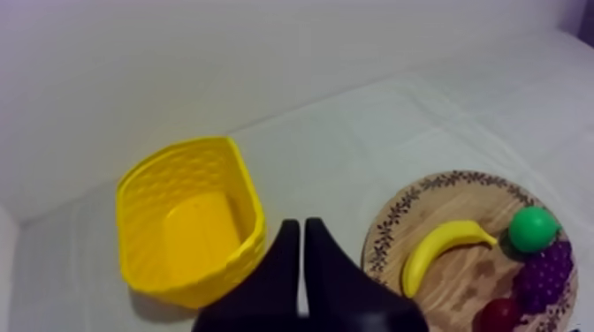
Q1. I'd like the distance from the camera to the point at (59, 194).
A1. 0.585 m

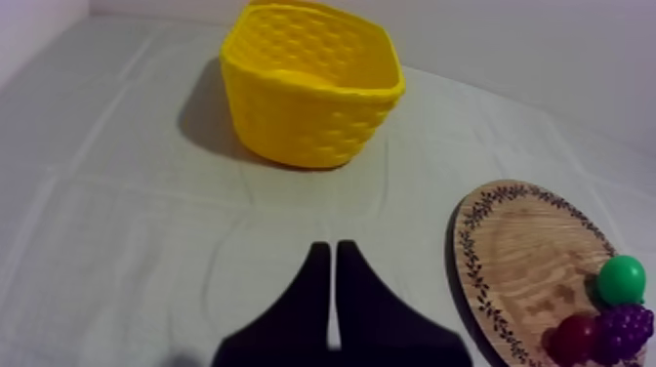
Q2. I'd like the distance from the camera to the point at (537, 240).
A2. 0.427 m

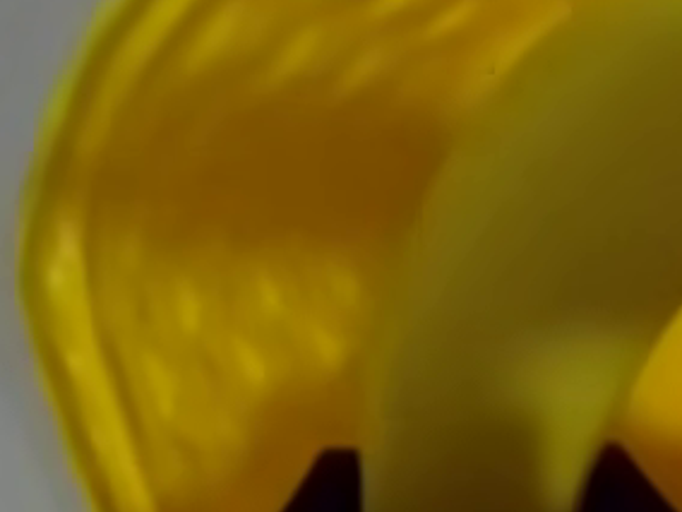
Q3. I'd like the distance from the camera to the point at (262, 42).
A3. 0.163 m

